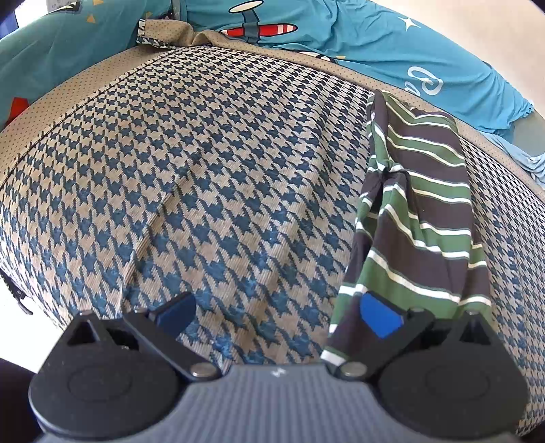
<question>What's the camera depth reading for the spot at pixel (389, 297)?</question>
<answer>Roughly 170 mm</answer>
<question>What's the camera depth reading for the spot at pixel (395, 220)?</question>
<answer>Roughly 197 mm</answer>
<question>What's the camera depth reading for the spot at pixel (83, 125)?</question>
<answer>Roughly 218 mm</answer>
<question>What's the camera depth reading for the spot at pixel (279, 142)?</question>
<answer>Roughly 267 mm</answer>
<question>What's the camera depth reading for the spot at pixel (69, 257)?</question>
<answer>Roughly 151 mm</answer>
